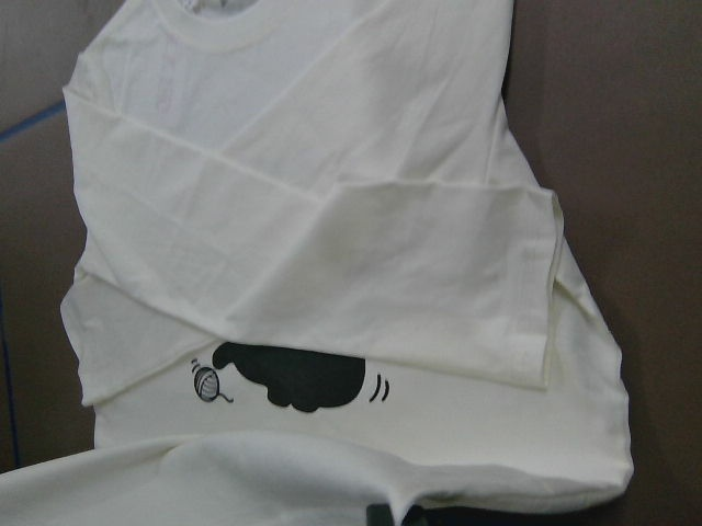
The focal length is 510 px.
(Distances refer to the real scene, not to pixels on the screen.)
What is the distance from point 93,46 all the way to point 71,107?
0.067 m

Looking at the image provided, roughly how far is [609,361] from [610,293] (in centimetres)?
3.9

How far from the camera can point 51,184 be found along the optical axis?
0.542m

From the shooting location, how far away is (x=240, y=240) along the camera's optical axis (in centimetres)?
41.4

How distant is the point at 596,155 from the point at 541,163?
0.030 meters

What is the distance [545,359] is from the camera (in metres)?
0.306

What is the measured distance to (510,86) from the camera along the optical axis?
12.38 inches

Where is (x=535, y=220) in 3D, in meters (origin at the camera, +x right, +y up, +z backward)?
(0.111, 0.025, -0.307)

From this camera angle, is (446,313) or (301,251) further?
(301,251)

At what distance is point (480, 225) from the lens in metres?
0.322

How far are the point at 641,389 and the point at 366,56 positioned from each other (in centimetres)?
27.4

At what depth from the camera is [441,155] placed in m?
0.332

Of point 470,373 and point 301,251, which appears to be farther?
point 301,251

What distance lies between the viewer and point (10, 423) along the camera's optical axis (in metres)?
0.590

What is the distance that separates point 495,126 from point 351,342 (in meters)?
0.176

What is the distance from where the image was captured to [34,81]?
0.553 m

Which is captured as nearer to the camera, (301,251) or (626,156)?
(626,156)

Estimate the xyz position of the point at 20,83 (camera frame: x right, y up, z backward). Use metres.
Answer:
(-0.372, 0.199, -0.565)

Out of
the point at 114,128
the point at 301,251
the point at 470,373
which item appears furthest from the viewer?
the point at 114,128

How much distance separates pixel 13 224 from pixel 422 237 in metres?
0.497

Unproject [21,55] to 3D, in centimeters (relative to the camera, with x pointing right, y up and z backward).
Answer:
(-37.0, 23.1, -56.4)

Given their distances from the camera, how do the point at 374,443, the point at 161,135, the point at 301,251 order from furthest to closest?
the point at 161,135, the point at 301,251, the point at 374,443

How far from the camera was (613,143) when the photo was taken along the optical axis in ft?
0.944
